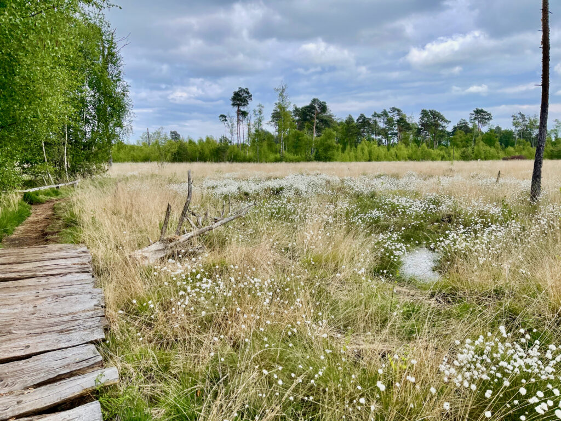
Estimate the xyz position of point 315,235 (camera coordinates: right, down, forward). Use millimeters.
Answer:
(820, 587, 6645)

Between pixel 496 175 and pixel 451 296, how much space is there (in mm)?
17346

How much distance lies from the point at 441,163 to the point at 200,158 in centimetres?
3970

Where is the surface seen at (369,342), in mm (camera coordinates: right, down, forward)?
(1043, 1550, 3305)

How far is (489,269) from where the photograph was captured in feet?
15.8

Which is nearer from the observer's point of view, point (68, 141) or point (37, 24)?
point (37, 24)

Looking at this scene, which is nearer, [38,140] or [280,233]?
[280,233]

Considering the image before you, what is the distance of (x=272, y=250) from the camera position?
6.08 meters

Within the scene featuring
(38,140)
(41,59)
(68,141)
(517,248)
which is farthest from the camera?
(68,141)

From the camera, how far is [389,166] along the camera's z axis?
25422mm

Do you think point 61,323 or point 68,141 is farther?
point 68,141

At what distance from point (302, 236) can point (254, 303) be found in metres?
3.07

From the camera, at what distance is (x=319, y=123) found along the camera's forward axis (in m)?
53.9

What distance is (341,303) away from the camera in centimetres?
414

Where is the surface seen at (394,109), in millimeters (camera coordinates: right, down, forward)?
(27972, -24752, 69062)

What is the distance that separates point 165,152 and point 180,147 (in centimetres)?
2113

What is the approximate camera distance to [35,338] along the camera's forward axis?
2.67 meters

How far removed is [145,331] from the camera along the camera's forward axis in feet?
11.7

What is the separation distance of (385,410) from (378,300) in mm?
1975

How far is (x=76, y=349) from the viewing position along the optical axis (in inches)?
102

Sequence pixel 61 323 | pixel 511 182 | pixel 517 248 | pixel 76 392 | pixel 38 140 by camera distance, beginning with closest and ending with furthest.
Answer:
1. pixel 76 392
2. pixel 61 323
3. pixel 517 248
4. pixel 38 140
5. pixel 511 182

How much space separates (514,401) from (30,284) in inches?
202

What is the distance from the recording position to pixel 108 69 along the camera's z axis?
18219 mm
